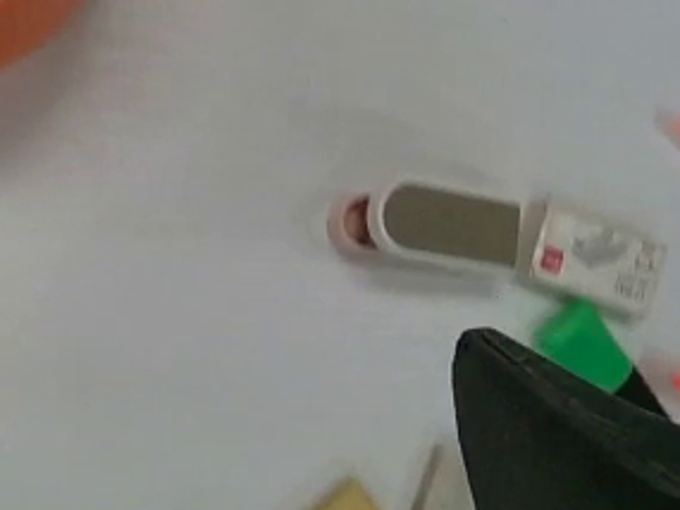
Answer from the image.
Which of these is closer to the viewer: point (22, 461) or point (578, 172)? point (22, 461)
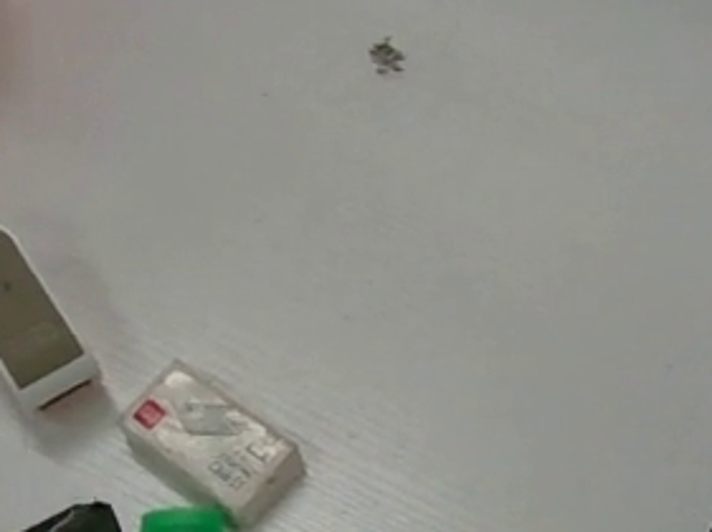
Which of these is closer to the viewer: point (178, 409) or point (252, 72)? point (178, 409)
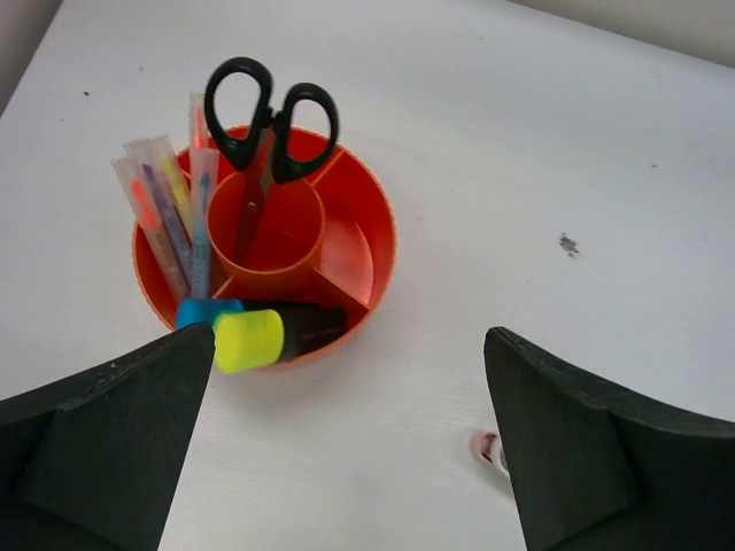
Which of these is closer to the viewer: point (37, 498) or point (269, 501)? point (37, 498)
